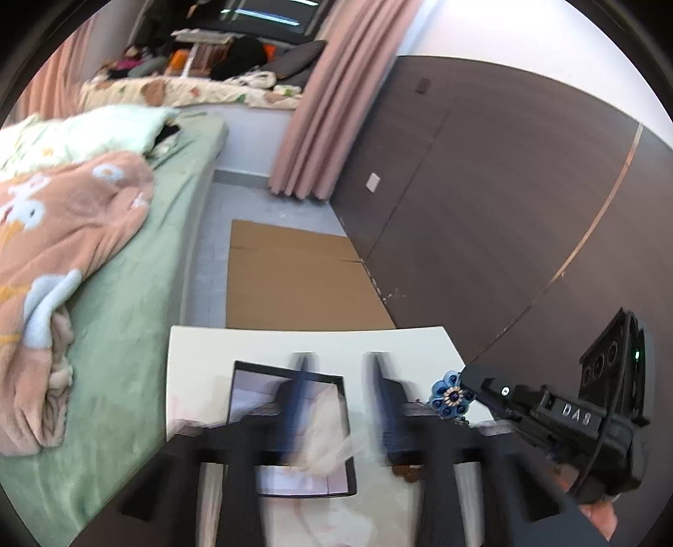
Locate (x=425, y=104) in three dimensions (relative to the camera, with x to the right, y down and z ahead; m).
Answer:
(0.404, -0.878, 0.929)

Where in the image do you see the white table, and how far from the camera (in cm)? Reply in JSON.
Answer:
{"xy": [198, 349], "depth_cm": 25.3}

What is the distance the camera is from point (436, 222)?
908 mm

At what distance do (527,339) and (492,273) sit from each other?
23.3 cm

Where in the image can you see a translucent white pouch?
(324, 442)

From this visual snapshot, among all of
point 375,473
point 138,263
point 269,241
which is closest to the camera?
point 375,473

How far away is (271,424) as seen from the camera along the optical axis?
0.222 feet

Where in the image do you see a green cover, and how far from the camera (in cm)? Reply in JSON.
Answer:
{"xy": [139, 295], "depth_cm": 26.5}

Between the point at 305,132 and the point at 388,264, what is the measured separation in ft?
2.881

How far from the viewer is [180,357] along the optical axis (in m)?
0.236

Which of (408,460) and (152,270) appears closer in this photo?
(408,460)

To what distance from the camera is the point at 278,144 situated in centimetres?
138.6

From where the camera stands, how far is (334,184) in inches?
63.71

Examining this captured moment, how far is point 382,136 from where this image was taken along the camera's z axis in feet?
4.043

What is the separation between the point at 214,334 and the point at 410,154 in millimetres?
1130

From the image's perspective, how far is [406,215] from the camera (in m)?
1.066

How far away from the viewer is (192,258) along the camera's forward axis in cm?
61.4

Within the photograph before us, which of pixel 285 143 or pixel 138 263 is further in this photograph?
pixel 285 143

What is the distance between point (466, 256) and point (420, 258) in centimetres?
22.1

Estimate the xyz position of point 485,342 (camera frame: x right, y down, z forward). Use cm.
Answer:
(45.4, 15.2, 70.0)
